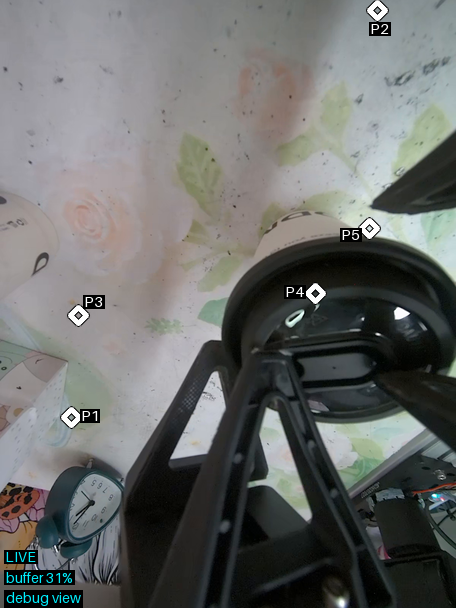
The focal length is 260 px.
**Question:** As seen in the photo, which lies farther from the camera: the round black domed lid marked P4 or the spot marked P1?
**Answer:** spot marked P1

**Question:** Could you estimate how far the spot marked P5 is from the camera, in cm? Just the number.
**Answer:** 18.1

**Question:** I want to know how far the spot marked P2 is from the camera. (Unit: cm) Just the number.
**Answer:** 12.3

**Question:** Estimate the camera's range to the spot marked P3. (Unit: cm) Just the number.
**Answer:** 25.4

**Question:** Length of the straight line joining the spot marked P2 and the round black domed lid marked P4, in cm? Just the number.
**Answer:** 16.1

